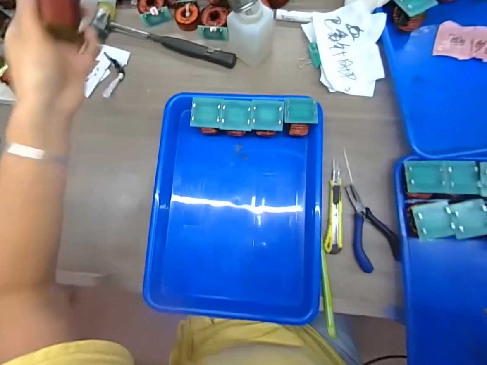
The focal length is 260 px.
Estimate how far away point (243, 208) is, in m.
0.366
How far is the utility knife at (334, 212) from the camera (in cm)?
39.1
